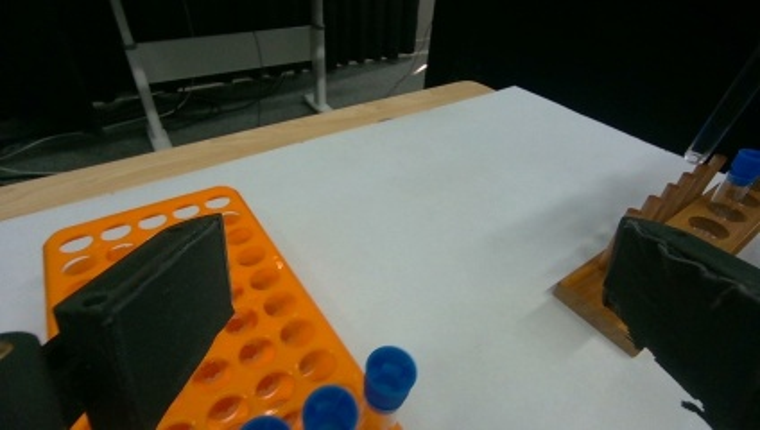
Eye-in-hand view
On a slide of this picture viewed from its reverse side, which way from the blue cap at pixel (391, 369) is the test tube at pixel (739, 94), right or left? Left
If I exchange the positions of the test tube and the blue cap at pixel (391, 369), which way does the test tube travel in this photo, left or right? Left
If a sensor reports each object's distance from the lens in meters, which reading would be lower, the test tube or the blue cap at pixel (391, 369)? The blue cap
